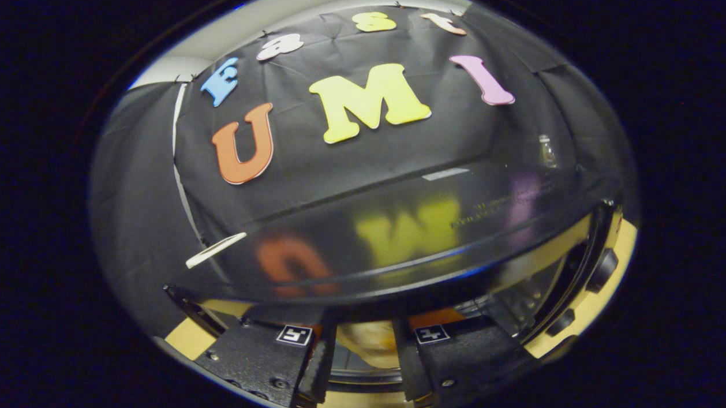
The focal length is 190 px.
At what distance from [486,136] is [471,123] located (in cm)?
6.9

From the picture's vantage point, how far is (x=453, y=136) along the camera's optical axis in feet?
1.628

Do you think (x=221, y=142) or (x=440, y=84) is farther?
(x=221, y=142)

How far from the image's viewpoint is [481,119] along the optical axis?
466 mm

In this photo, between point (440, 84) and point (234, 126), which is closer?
point (440, 84)

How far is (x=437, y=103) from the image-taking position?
0.491m

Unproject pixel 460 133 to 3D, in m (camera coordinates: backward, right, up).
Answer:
(-0.490, 0.306, 0.253)

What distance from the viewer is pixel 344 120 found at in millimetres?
538

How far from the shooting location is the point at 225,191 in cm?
58.7

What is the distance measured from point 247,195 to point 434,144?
664 millimetres

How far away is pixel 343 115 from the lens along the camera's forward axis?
536 millimetres

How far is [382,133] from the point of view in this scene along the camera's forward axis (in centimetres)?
53.4

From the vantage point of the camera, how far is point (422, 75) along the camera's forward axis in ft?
1.592

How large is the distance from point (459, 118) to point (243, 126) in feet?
2.546

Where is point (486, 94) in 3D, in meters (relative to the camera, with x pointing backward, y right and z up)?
(-0.432, 0.435, 0.440)

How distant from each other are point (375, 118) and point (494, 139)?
407 millimetres

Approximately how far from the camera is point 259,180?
578mm

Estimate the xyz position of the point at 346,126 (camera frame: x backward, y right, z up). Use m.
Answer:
(-0.540, -0.051, 0.279)

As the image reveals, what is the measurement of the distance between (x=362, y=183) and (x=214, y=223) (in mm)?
657

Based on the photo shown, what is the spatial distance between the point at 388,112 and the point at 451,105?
0.216 metres
